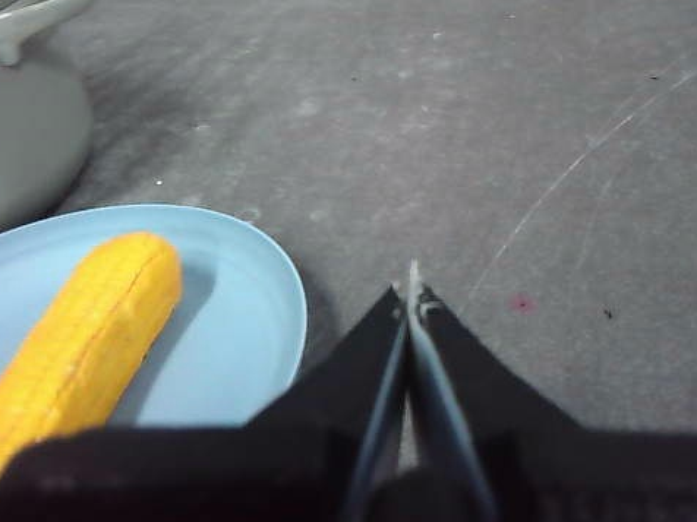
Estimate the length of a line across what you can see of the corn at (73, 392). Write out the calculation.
Physical size ≈ 4.0 cm
Opposite edges: (16, 354), (109, 416)
Size in pixels = √((109 - 16)² + (416 - 354)²) = 112 px
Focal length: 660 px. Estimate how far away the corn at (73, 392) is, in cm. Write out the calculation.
Depth = focal length × physical size / size in pixels = 660 × 4.0 / 112 = 23.6 cm
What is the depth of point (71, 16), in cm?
33.0
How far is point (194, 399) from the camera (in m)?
0.26
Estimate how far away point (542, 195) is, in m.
0.37
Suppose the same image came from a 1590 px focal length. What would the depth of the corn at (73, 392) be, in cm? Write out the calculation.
Depth = focal length × physical size / size in pixels = 1590 × 4.0 / 112 = 56.8 cm
